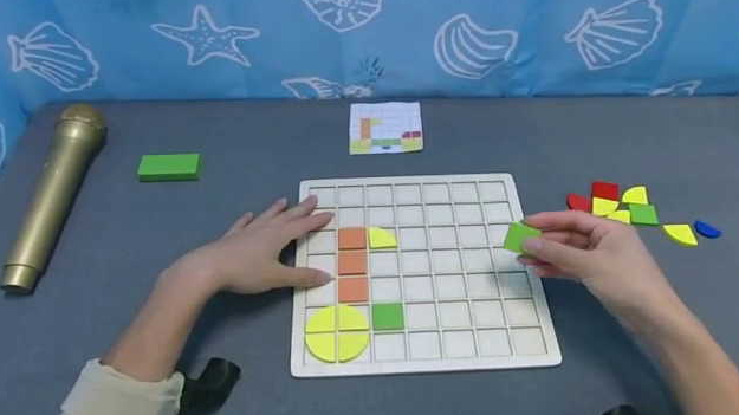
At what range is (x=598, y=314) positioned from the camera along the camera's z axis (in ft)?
1.60

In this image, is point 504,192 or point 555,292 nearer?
point 555,292

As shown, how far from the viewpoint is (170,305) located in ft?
1.38

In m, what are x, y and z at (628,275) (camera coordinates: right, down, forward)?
(0.185, 0.054, 0.399)

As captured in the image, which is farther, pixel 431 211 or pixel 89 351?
pixel 431 211

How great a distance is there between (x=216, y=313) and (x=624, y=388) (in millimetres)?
345

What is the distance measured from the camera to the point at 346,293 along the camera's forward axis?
512 millimetres

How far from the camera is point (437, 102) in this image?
666 millimetres

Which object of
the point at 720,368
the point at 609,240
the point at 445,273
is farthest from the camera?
the point at 445,273

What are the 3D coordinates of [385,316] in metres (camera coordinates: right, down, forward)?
(0.014, 0.105, 0.495)

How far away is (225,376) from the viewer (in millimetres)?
453

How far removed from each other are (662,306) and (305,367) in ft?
0.91

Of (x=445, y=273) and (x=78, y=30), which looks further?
(x=78, y=30)

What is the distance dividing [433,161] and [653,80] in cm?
28.8

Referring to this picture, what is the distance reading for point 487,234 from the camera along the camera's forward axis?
544mm

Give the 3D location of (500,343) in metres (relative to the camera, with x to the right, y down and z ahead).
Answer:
(0.110, 0.127, 0.476)

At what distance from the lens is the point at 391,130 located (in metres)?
0.64

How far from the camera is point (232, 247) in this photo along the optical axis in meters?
0.46

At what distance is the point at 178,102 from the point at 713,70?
0.64 metres

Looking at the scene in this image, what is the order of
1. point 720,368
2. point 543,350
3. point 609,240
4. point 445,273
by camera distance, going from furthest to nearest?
point 445,273 → point 543,350 → point 609,240 → point 720,368

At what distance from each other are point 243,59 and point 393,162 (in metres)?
0.21

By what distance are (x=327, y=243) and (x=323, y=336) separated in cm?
10.0

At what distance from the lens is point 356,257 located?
532 millimetres
